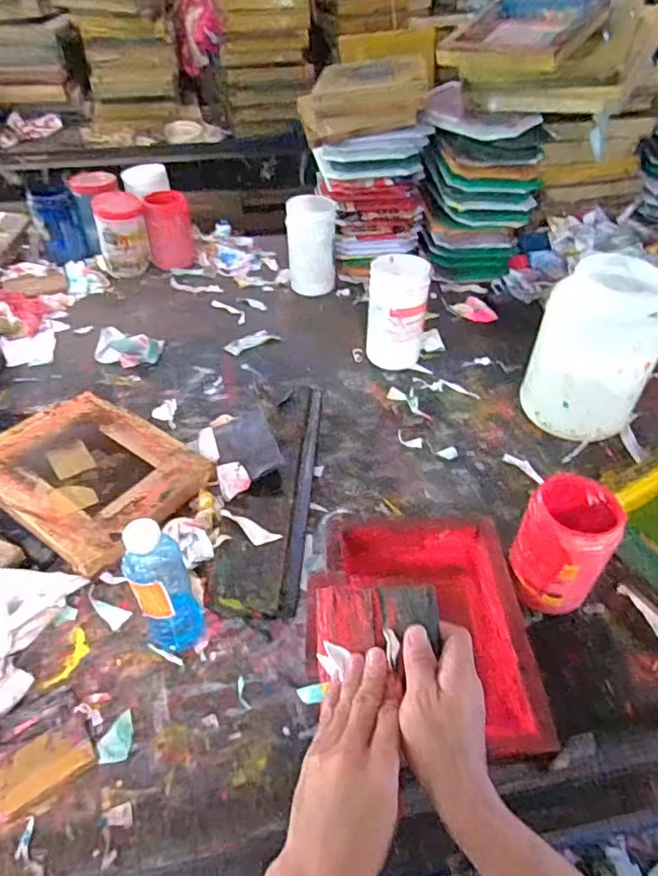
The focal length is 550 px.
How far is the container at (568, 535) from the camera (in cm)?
61.8
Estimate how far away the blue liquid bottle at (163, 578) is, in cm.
56.5
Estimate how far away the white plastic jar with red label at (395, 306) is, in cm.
95.9
